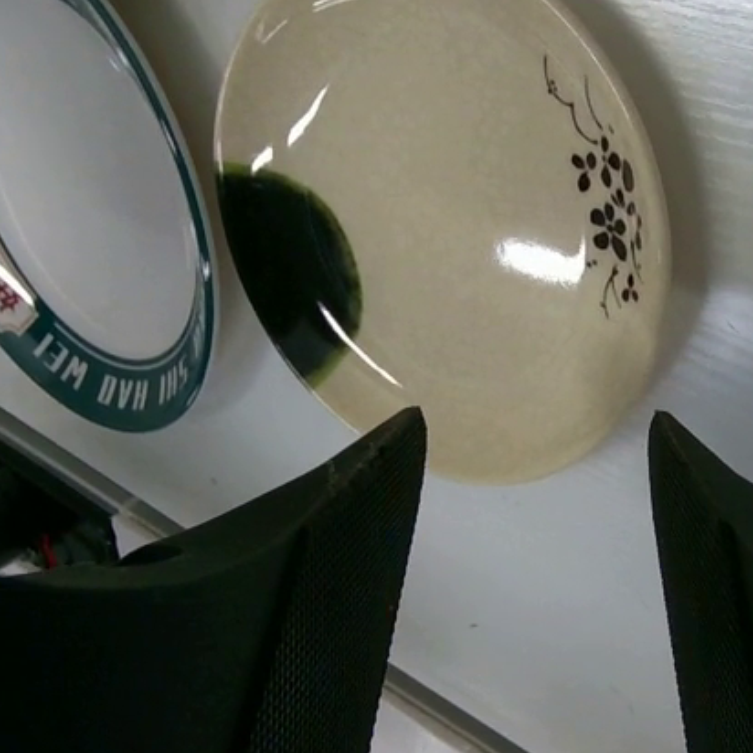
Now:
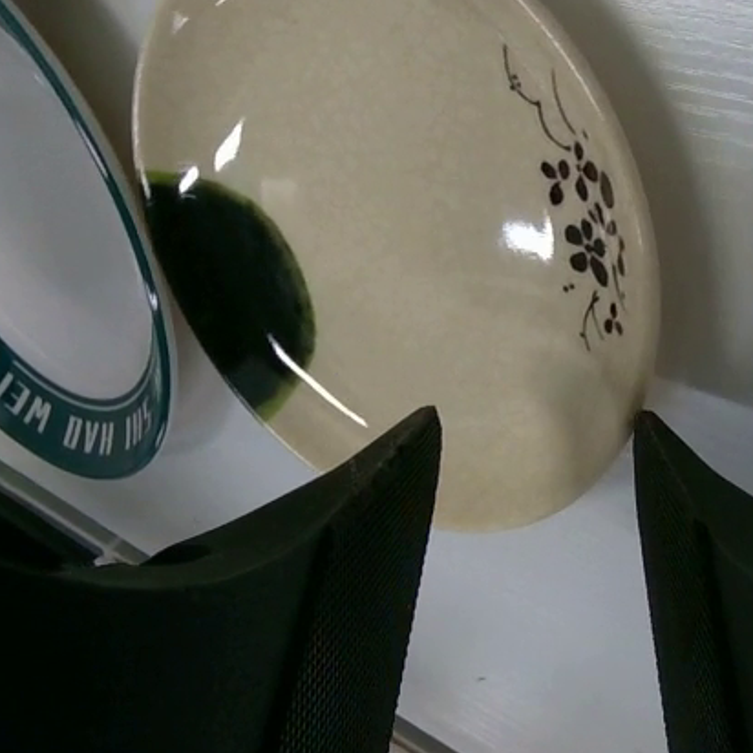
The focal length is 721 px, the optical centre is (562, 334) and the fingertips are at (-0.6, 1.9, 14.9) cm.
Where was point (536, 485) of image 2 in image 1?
[552, 441]
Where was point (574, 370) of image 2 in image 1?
[593, 336]
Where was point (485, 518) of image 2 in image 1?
[502, 471]
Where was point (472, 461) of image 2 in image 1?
[494, 421]
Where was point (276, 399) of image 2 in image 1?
[324, 366]
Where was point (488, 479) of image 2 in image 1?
[508, 437]
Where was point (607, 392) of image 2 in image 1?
[623, 354]
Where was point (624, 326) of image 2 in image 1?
[639, 294]
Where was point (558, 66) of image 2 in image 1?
[590, 71]
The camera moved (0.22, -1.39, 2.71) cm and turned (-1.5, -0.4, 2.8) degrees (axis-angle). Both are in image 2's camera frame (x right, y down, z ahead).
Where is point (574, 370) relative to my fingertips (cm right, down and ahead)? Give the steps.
Match in image 1: (593, 336)
Lens distortion: small
Corrected for the turn = (593, 336) rotated by (1.5, 0.4, -2.8) degrees = (598, 315)
Disparity in y = 315 - 370 = -55 px
Pixels from centre = 315 - 334 = -19 px
Depth = (focal length * move down - pixels from centre * move ahead) / disparity = (721 * (-1.39) - (-19) * 2.71) / (-55) = (-1002.19 - (-51.49)) / (-55) = -950.7 / (-55) = 17.3 cm
Right of the camera = (x - centre x) * depth / focal length = (574 - 562) * 17.3 / 721 = 0.3 cm
Down from the camera = (y - centre y) * depth / focal length = (370 - 334) * 17.3 / 721 = 0.9 cm
Offset = (right, down, depth) - fingertips = (0.3, 0.9, 17.3) - (-0.6, 1.9, 14.9) = (0.9, -1.0, 2.4) cm
Would the fingertips close on that exact spot? no
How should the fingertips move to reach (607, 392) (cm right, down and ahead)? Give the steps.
Match in image 1: (623, 354)
Lens distortion: small
Corrected for the turn = (623, 354) rotated by (1.5, 0.4, -2.8) degrees = (628, 332)
Disparity in y = 332 - 392 = -60 px
Pixels from centre = 332 - 334 = -2 px
Depth = (focal length * move down - pixels from centre * move ahead) / disparity = (721 * (-1.39) - (-2) * 2.71) / (-60) = (-1002.19 - (-5.42)) / (-60) = -996.77 / (-60) = 16.6 cm
Right of the camera = (x - centre x) * depth / focal length = (607 - 562) * 16.6 / 721 = 1.0 cm
Down from the camera = (y - centre y) * depth / focal length = (392 - 334) * 16.6 / 721 = 1.3 cm
Offset = (right, down, depth) - fingertips = (1.0, 1.3, 16.6) - (-0.6, 1.9, 14.9) = (1.6, -0.6, 1.7) cm
Would the fingertips close on that exact spot? no
